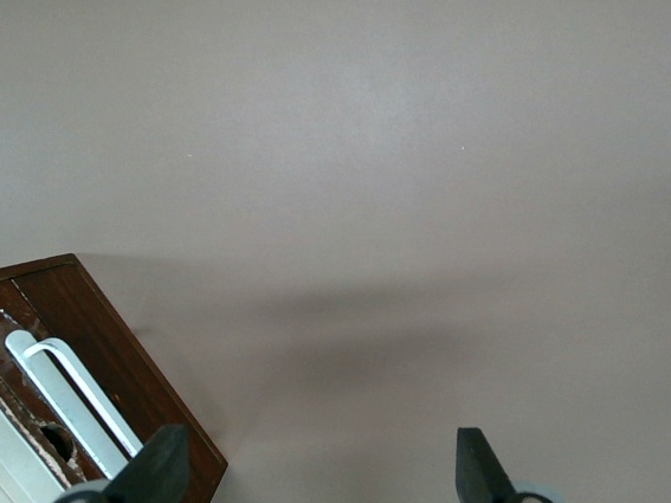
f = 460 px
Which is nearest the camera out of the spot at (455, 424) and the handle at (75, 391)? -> the handle at (75, 391)
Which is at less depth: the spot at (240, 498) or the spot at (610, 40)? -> the spot at (610, 40)
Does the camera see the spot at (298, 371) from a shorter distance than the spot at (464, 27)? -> nope
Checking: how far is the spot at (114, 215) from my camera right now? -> ~23.7 inches
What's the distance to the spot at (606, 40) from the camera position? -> ~20.8 inches
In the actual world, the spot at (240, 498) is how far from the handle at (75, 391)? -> ~12.6 inches
